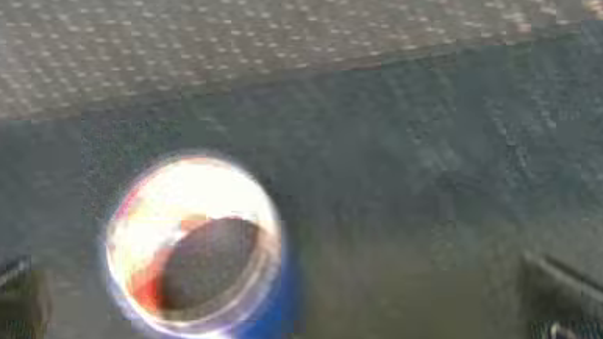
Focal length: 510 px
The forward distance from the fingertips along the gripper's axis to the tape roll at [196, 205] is 16.7cm.
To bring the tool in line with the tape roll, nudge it left.
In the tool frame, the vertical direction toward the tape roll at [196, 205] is down.
